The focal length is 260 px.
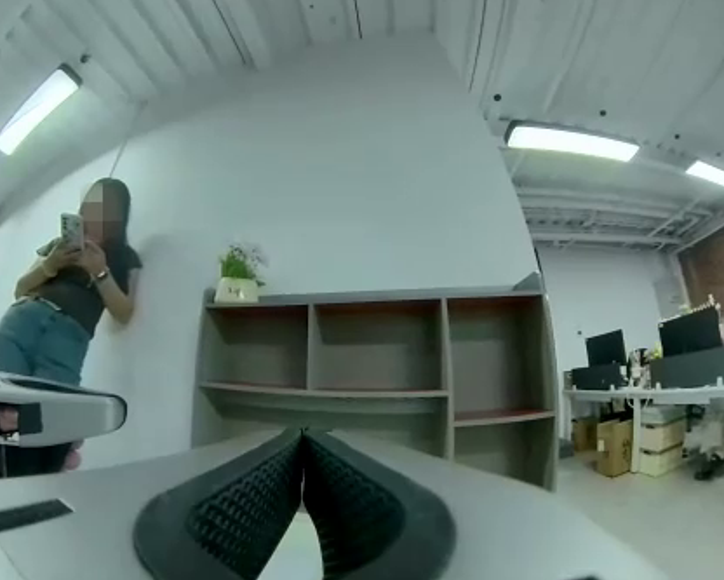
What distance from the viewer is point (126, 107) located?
49.25 inches

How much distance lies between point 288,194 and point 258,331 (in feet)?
1.683

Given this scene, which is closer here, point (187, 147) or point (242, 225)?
point (242, 225)

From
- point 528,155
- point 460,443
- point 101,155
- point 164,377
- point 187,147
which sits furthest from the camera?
point 528,155

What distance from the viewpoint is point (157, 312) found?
0.776m

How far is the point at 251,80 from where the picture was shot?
3.982 feet

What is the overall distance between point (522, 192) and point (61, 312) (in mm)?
3939

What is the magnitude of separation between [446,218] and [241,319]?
0.731 meters

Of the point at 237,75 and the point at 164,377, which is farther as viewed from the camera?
the point at 237,75

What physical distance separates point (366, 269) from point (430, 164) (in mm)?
478

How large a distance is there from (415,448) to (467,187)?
32.67 inches

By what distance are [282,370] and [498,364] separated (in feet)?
1.958

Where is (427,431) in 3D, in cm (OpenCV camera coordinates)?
(17.9, 36.1, 64.0)

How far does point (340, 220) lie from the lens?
0.856 metres

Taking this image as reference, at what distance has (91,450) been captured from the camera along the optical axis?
0.592 m

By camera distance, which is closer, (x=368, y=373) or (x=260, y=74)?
(x=368, y=373)

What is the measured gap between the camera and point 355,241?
0.828m

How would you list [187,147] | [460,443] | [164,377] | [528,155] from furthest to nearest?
[528,155]
[187,147]
[164,377]
[460,443]

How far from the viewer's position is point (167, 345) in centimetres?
73.4

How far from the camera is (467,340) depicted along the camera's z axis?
28.00 inches

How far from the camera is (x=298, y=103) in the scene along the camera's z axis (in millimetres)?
1090

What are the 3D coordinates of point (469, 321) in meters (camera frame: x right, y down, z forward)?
(0.299, 0.086, 0.727)

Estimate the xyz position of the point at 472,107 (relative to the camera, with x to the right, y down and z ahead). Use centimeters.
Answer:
(52.2, -80.1, 103.0)
